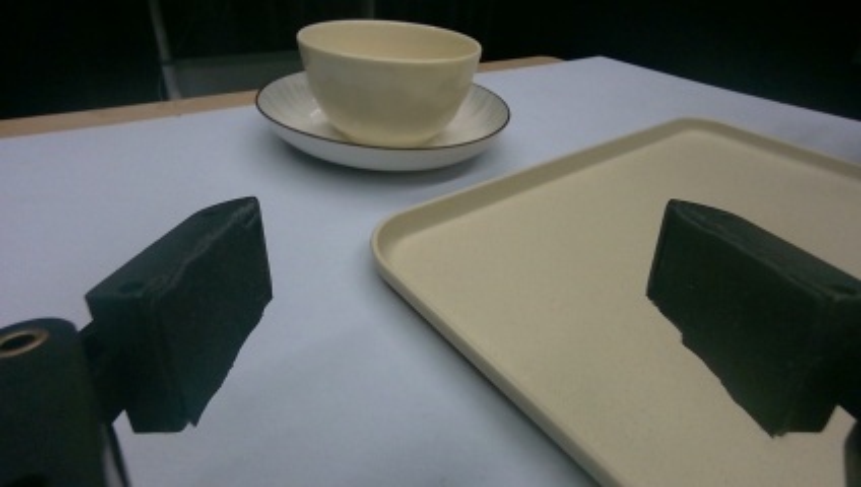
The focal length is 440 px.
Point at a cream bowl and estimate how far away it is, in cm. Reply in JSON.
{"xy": [390, 70], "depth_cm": 24.8}
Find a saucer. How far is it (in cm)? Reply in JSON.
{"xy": [289, 106], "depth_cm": 33.8}
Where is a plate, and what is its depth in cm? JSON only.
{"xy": [514, 258], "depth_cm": 22.2}
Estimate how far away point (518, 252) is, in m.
0.23
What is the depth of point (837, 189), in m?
0.33
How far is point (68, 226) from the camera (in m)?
0.22
